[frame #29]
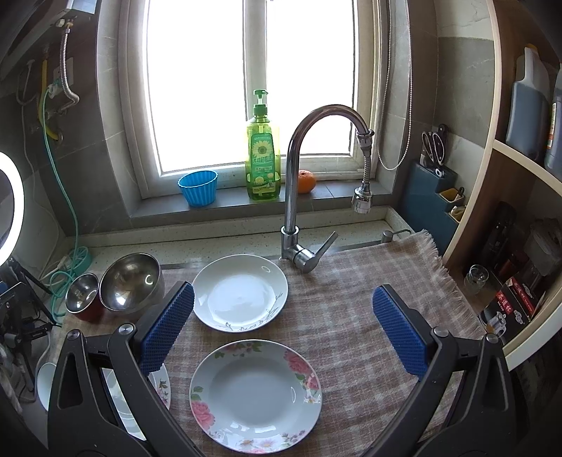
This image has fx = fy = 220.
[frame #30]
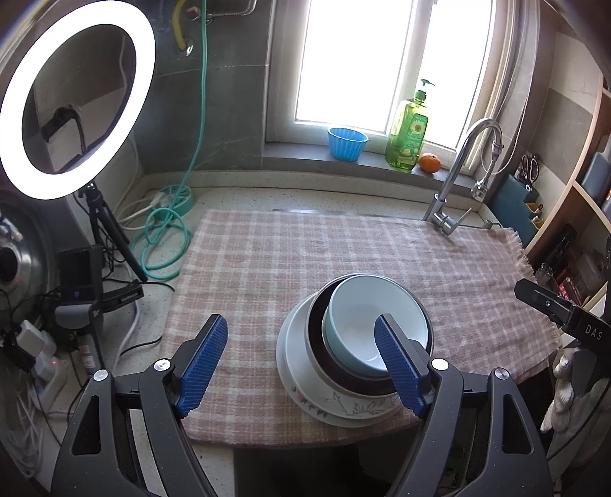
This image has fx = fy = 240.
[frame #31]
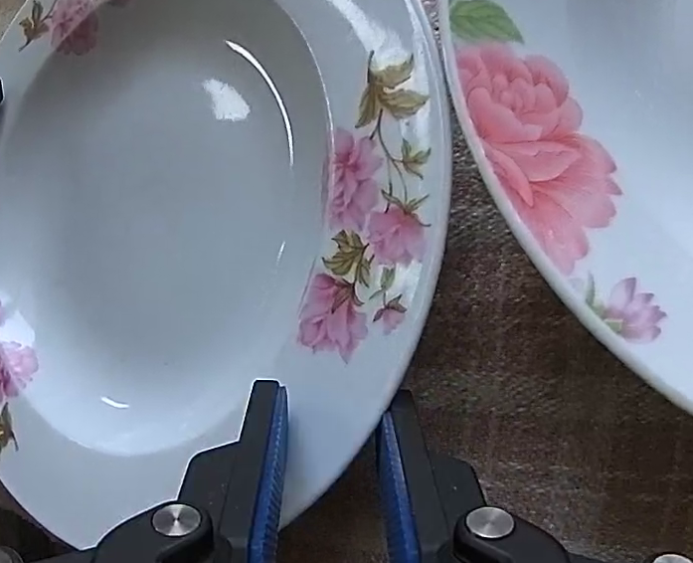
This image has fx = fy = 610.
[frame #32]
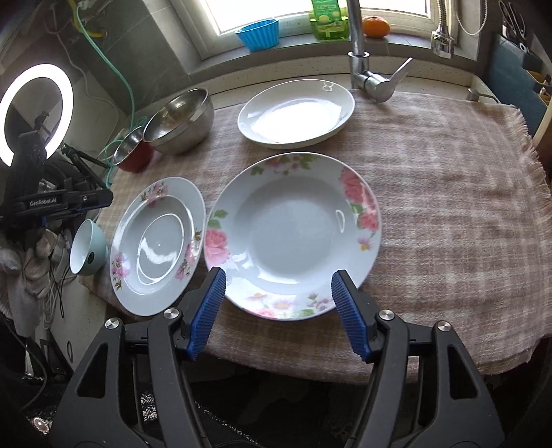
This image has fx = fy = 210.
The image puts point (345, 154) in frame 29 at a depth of 71.6cm.
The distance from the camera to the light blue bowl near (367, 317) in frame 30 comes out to 22.4cm.
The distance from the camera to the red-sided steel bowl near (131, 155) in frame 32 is 33.7cm.
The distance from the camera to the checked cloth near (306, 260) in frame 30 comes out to 41.2cm.
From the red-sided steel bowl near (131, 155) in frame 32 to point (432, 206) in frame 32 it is 50.0cm.
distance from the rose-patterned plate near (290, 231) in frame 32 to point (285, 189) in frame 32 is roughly 5.1cm
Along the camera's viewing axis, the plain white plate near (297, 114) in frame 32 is 32.1cm out.
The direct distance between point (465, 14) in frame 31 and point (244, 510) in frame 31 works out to 10.0cm.
